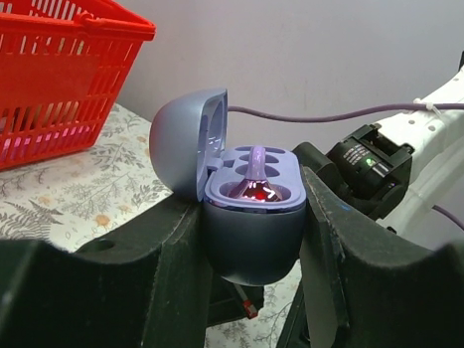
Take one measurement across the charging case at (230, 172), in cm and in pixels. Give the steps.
Real size ≈ 5.4 cm
Endpoints: (184, 96), (289, 270)
Apparent size = sqrt((289 - 184)^2 + (270 - 96)^2) = 203 px
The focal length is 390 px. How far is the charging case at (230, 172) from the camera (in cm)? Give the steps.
Distance from the camera = focal length * real size / apparent size = 390 * 5.4 / 203 = 10.4 cm
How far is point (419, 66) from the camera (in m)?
0.72
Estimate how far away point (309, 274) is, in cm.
11.3
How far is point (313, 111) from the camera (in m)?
0.81
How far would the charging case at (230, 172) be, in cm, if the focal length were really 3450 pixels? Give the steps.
Distance from the camera = focal length * real size / apparent size = 3450 * 5.4 / 203 = 91.8 cm
